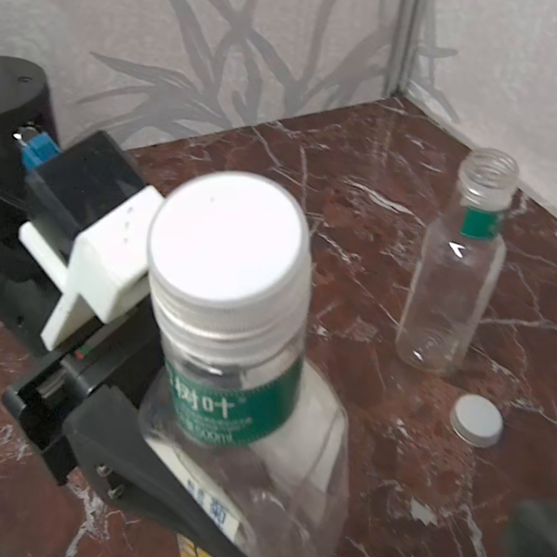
Q: For a 2 centimetres opening, is the white cap located at x=227, y=234 narrow enough?
A: Yes
B: No
A: B
Q: How far away from the viewer does the white cap located at x=227, y=234 sit?
A: 13.1 centimetres
B: 26.2 centimetres
A: A
